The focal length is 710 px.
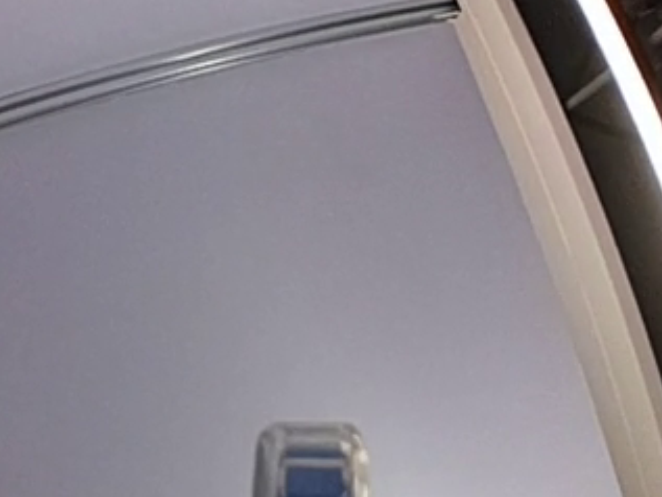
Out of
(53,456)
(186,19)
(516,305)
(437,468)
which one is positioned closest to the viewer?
(53,456)

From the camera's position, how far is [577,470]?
2.897 feet

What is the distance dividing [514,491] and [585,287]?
72.03 inches

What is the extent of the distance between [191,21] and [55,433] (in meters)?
0.501

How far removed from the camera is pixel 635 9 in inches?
84.75

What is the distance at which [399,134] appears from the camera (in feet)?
3.031

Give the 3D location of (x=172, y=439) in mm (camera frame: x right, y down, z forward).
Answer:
(-180, 217, 777)

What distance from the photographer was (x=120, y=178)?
0.829 m

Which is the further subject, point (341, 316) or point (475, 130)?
point (475, 130)

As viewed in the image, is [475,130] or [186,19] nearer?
[186,19]

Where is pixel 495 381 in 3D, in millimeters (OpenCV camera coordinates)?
(211, 168, 884)

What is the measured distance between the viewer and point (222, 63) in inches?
34.68

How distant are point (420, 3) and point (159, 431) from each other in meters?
0.662

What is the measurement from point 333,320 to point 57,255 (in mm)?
337

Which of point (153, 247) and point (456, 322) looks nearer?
point (153, 247)

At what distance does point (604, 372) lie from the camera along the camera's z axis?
2.484 metres

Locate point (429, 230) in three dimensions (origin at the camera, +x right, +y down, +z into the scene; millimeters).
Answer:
(125, -23, 905)

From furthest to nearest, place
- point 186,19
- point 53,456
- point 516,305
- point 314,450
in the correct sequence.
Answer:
point 516,305
point 186,19
point 53,456
point 314,450

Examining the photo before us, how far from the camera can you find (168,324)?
80.5 centimetres

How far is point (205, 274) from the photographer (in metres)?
0.828

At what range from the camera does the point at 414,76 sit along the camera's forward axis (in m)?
0.948

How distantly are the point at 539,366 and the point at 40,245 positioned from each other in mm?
645

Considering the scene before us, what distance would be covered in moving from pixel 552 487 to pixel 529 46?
2130mm
